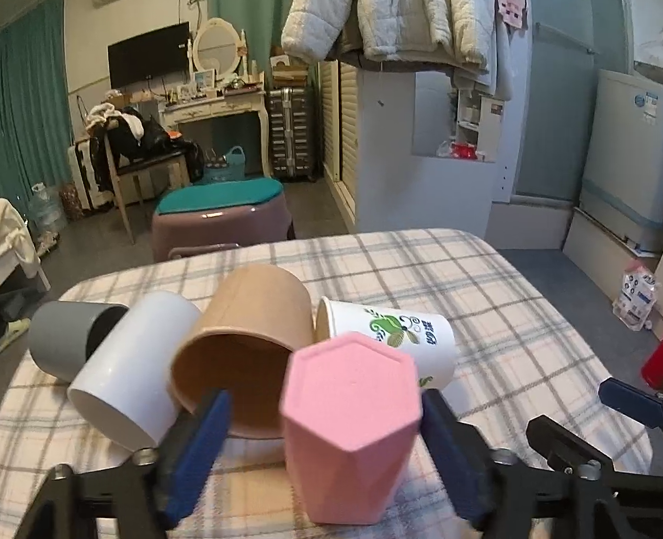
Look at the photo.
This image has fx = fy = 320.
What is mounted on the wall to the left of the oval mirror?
A black flat-screen TV
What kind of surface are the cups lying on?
They are on a table covered with a checked cloth.
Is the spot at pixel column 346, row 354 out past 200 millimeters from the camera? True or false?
false
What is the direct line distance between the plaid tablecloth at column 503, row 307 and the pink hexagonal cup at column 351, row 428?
255 millimeters
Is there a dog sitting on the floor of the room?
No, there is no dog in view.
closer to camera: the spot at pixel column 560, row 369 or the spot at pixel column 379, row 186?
the spot at pixel column 560, row 369
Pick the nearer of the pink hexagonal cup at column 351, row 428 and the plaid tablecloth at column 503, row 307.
the pink hexagonal cup
